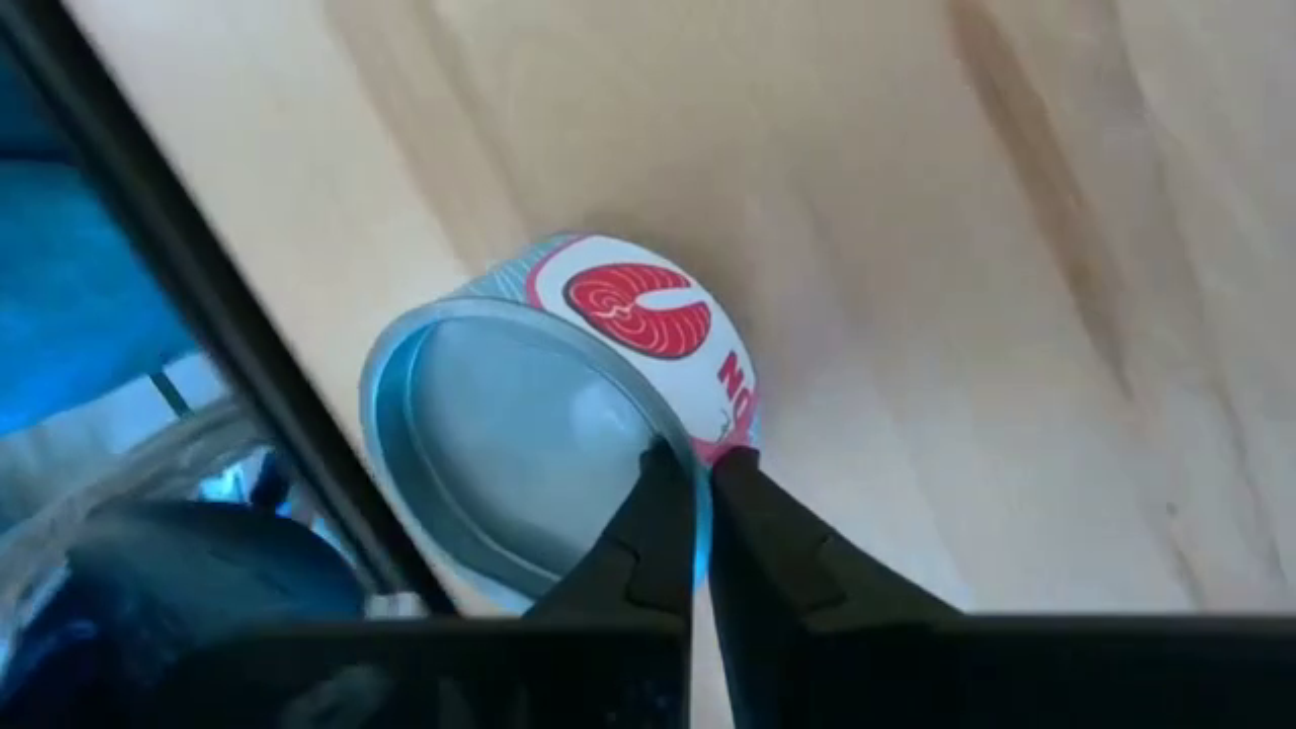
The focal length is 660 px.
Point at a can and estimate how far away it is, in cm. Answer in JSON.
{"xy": [555, 422], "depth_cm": 12.0}
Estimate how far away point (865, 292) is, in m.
0.107
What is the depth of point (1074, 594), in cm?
11.4
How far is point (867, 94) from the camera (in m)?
0.095
